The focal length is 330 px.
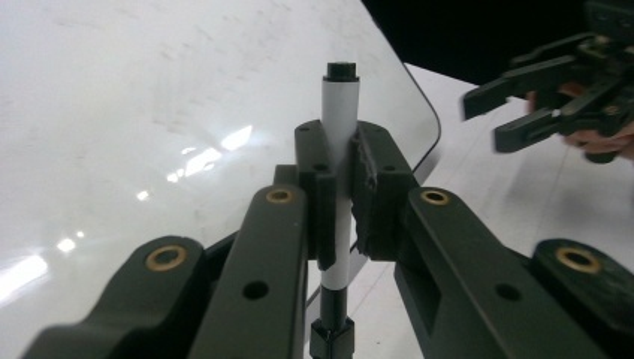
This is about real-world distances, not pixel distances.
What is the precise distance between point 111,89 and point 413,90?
284mm

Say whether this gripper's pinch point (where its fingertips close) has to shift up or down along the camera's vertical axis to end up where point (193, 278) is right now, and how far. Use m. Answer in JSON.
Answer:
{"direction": "down", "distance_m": 0.023}

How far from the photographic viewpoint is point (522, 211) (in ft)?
1.060

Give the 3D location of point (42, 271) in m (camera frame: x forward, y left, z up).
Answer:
(0.150, 0.128, -0.043)

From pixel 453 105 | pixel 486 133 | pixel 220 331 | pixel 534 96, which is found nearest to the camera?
pixel 220 331

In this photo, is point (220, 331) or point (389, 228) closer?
point (220, 331)

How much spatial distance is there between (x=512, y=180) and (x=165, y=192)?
1.140 feet

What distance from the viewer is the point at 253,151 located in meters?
0.227

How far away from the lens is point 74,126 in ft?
0.567

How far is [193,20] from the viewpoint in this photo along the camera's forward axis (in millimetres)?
230

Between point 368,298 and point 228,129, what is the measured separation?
0.165m

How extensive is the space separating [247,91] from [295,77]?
4.8 centimetres

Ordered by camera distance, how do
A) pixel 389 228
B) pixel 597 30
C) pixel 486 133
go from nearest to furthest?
pixel 389 228 < pixel 597 30 < pixel 486 133

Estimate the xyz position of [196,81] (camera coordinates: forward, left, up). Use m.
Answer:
(0.218, 0.081, 0.066)

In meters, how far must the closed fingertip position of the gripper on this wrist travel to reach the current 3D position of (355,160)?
0.008

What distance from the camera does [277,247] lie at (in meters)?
0.063

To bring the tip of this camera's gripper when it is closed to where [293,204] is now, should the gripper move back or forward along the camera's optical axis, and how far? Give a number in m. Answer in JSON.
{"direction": "back", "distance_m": 0.031}

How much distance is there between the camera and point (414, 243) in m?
0.079

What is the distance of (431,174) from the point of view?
1.181 feet

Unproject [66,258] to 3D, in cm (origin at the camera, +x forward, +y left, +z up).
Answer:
(15.6, 12.1, -3.8)

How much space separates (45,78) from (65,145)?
39mm

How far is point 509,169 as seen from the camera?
0.369 m

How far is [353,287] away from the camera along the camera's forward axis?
258 millimetres

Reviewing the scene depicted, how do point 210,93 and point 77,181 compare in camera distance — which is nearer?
point 77,181

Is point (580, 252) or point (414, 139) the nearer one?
point (580, 252)

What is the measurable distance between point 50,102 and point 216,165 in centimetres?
9.1

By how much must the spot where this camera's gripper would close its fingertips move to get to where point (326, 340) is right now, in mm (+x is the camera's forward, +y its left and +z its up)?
(18, 1, -67)
